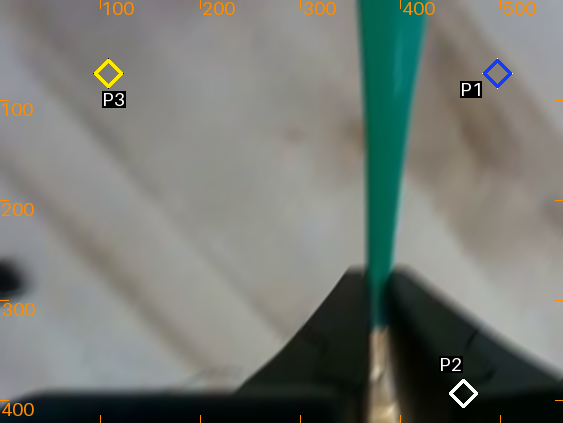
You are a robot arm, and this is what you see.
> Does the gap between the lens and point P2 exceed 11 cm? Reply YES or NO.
NO
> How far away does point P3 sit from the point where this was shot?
The depth is 18.7 cm.
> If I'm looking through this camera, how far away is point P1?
The camera is 16.7 cm from point P1.
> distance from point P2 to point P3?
Somewhere around 17.4 cm.
